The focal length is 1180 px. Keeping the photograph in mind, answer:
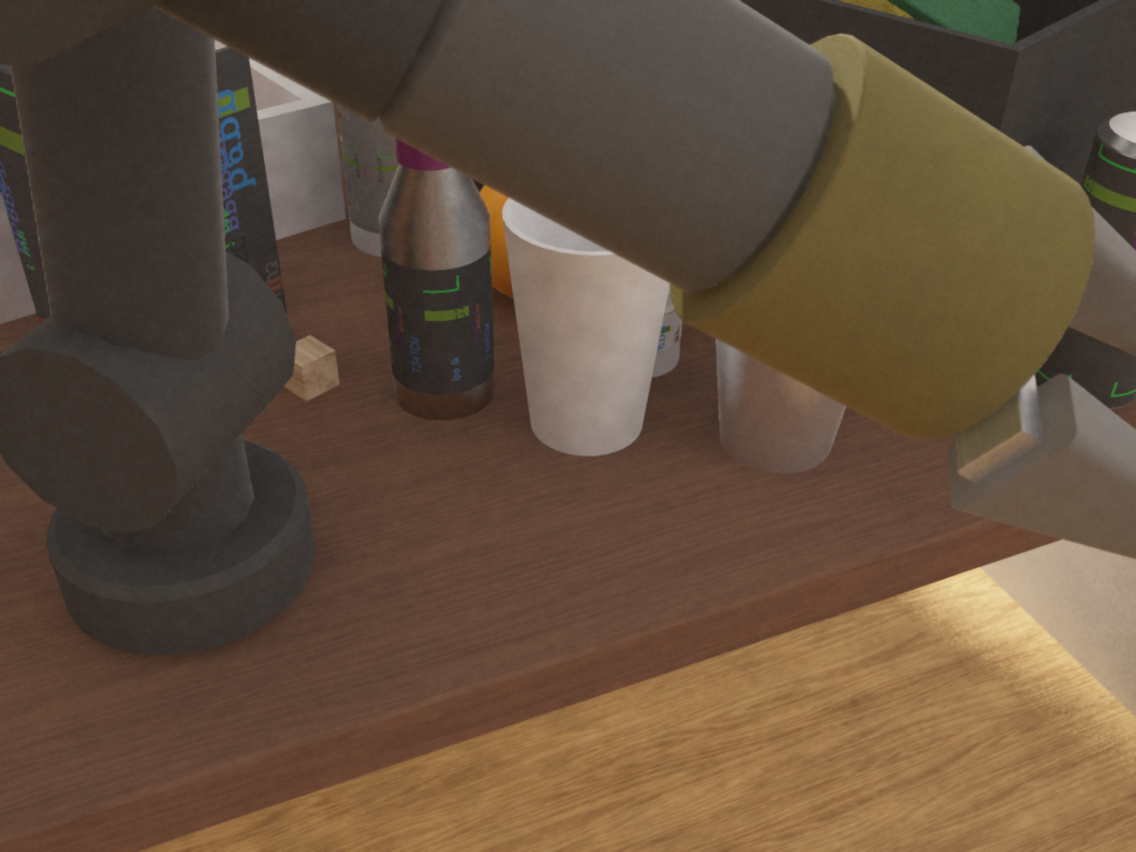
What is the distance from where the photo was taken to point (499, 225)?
0.61 meters

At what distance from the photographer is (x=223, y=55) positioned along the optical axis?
542 mm

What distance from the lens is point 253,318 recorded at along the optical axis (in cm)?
41.9

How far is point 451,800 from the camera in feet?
3.79

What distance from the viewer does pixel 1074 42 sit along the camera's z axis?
20.71 inches

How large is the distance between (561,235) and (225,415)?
0.19 meters

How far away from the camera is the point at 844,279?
23.3cm

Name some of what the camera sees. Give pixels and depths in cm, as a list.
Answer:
- block (313, 368): 56.6 cm
- bottle (437, 289): 51.8 cm

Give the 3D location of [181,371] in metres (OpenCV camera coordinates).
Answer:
(-0.127, -0.018, 0.386)

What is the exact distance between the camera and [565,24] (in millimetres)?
212

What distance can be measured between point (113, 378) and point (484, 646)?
0.546 ft

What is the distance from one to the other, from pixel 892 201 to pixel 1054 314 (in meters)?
0.04

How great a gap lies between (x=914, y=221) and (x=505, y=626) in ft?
0.88

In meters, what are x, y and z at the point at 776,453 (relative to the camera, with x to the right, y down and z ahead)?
(0.093, 0.012, 0.523)

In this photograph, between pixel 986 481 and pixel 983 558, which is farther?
pixel 983 558

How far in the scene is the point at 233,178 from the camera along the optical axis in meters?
0.57

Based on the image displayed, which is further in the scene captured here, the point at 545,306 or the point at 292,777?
the point at 545,306
